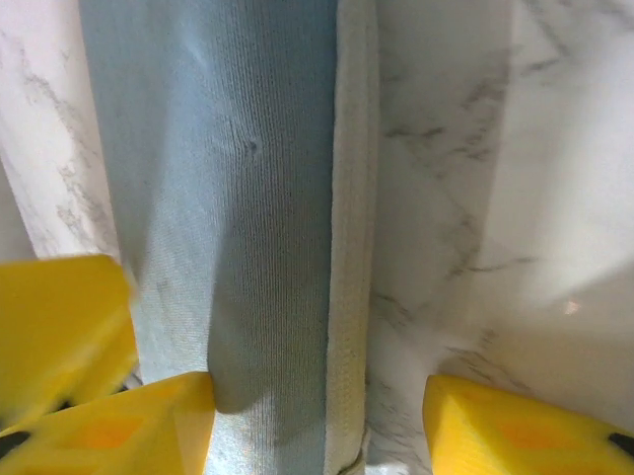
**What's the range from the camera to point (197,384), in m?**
0.082 meters

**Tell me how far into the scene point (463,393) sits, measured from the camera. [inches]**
3.1 inches

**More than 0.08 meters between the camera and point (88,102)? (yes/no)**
yes

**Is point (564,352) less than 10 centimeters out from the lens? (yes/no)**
yes

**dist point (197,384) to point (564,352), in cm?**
7.0 centimeters

